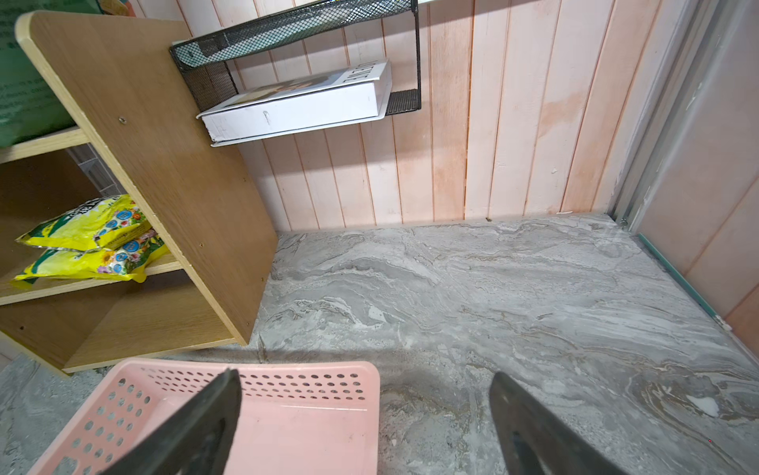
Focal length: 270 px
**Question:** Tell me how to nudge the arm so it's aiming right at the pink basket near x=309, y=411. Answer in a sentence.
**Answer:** The gripper is lined up with the pink basket once it moves 7.0 centimetres to the left and 24.4 centimetres down.

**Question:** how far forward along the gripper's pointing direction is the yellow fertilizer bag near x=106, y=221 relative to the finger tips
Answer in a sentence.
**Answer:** To be level with the yellow fertilizer bag near x=106, y=221, the gripper must still advance 21.2 centimetres.

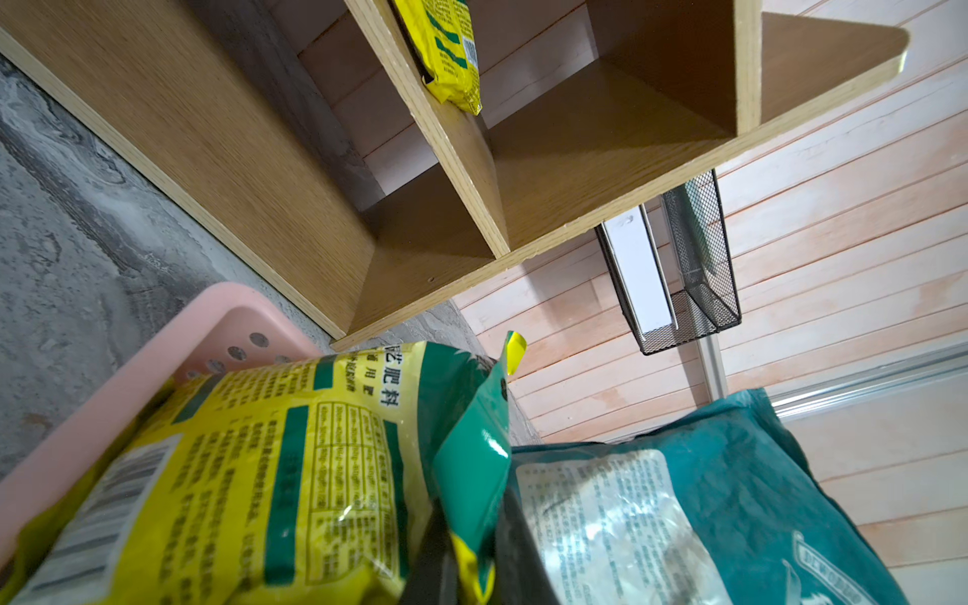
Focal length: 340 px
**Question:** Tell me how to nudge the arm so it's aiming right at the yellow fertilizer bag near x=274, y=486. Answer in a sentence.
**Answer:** The gripper is lined up with the yellow fertilizer bag near x=274, y=486 once it moves 5.1 centimetres to the left and 1.3 centimetres up.

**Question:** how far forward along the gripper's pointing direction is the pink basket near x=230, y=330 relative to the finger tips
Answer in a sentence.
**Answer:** To be level with the pink basket, the gripper must still advance 6.6 centimetres.

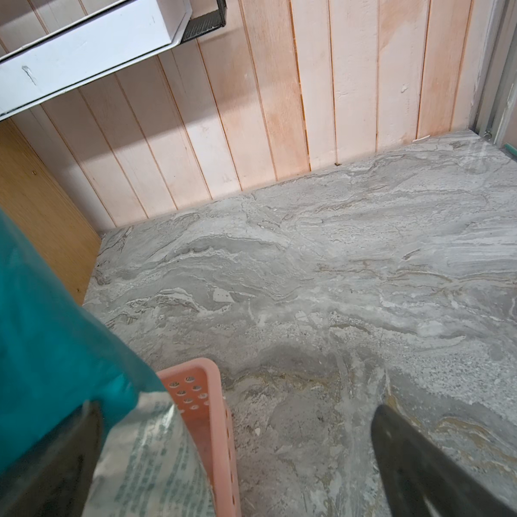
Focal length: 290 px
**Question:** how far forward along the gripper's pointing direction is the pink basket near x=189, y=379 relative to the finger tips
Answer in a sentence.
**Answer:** To be level with the pink basket, the gripper must still advance 12.3 centimetres.

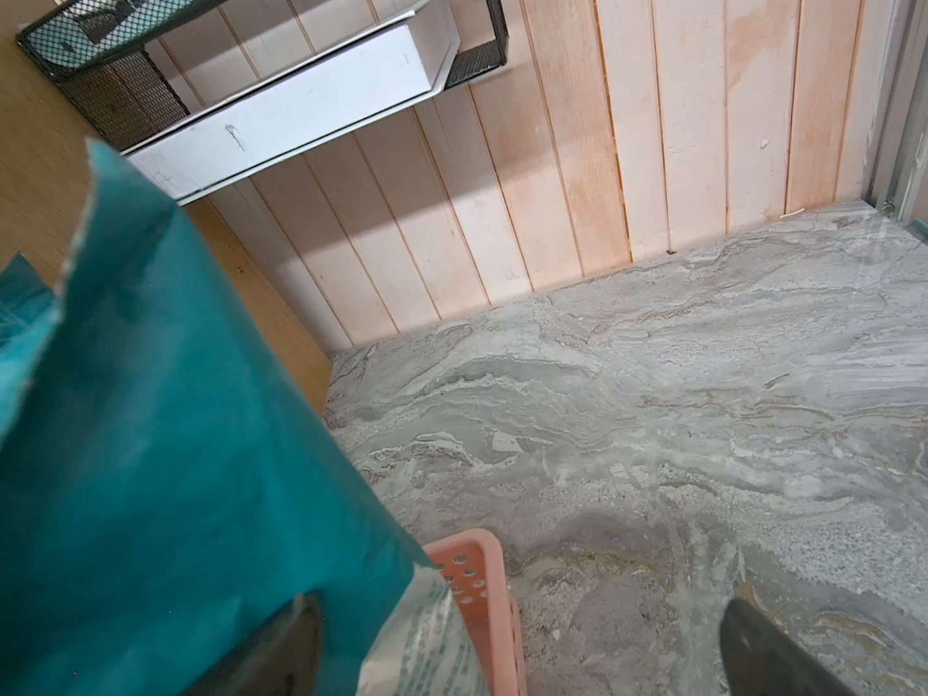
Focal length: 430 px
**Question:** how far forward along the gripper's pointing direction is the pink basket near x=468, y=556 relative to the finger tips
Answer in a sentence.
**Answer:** To be level with the pink basket, the gripper must still advance 13.1 centimetres.

